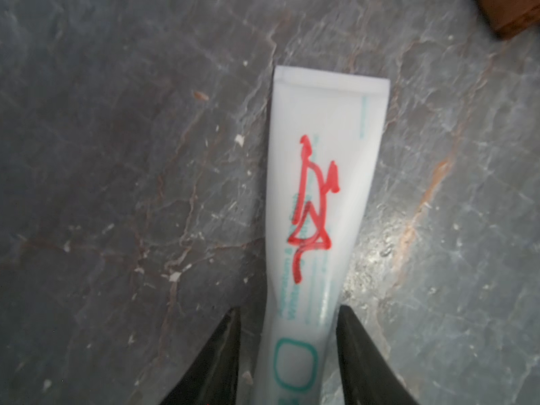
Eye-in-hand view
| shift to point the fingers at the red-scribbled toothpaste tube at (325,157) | 1.5 cm right, 6.2 cm up |
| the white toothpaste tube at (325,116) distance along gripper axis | 2.8 cm |
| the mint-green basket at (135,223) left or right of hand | mint-green basket not found |
